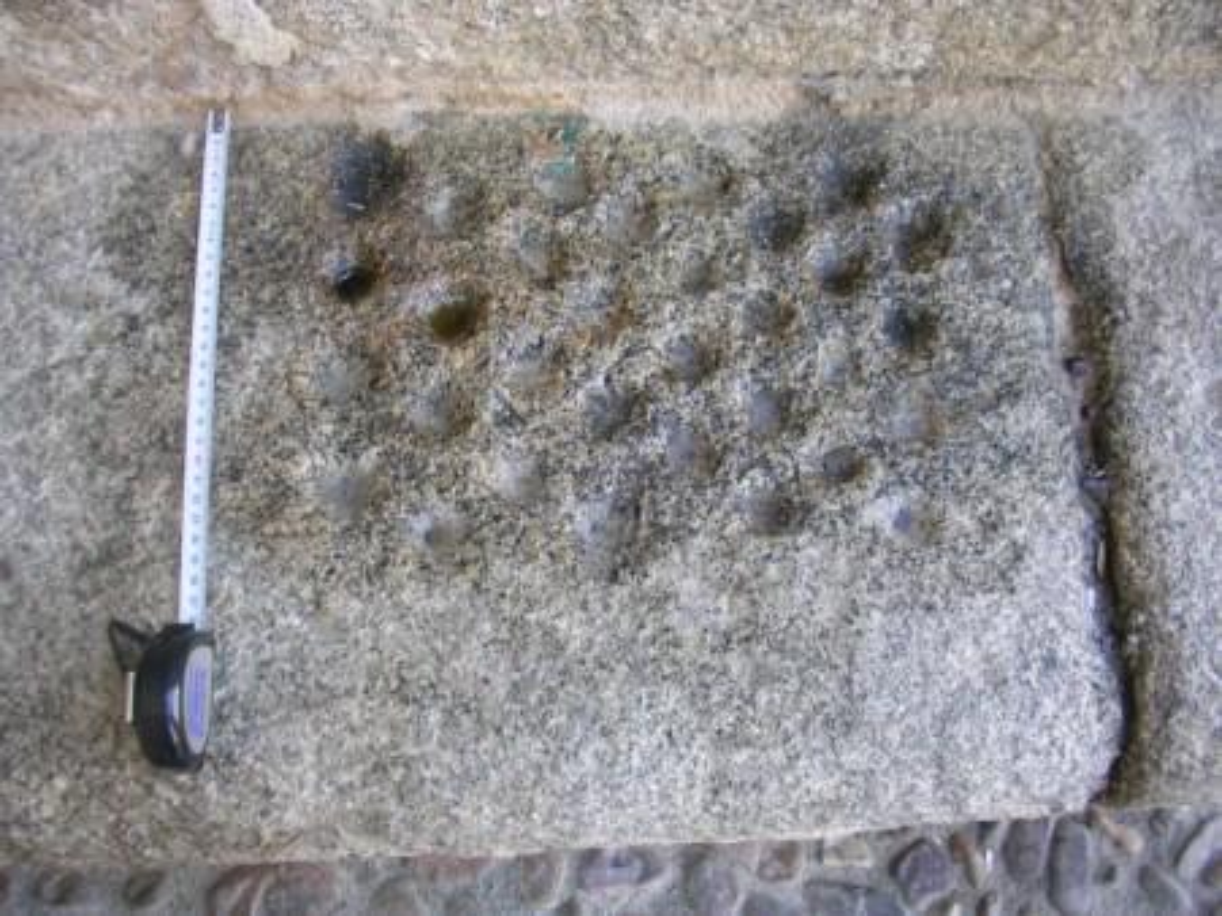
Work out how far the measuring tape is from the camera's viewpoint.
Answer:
34.5 inches
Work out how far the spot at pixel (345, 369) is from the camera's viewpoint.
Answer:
37.4 inches
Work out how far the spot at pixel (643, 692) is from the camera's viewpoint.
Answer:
34.9 inches
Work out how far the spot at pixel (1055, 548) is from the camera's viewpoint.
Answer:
35.6 inches
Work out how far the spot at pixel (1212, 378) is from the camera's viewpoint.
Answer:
36.8 inches
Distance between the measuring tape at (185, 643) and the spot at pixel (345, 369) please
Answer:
6.5 inches
